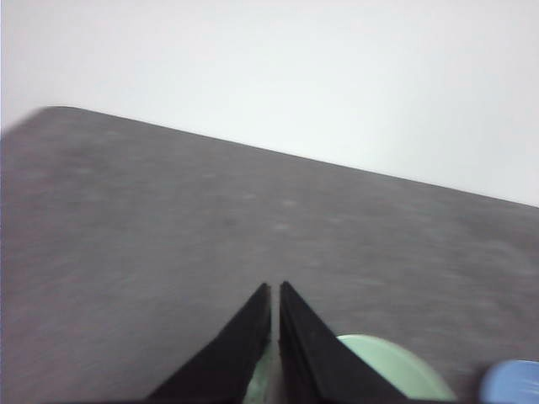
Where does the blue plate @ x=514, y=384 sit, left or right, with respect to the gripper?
Right.
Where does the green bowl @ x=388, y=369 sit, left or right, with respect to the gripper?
Right.
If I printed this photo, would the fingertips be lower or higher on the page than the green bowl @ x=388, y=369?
Higher.
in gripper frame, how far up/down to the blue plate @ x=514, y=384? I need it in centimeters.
25.0 cm down.
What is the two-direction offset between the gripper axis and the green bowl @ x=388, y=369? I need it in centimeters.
9.7 cm right, then 18.3 cm down.
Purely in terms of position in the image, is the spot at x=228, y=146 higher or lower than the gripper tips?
Higher.
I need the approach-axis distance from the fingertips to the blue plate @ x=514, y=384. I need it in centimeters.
20.6 cm.
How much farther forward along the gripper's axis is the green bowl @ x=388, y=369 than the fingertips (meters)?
0.157 m.
